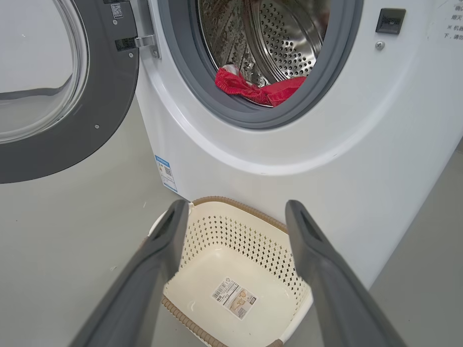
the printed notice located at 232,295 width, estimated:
5.4cm
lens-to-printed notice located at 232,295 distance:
52.4cm
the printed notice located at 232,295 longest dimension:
8.4cm
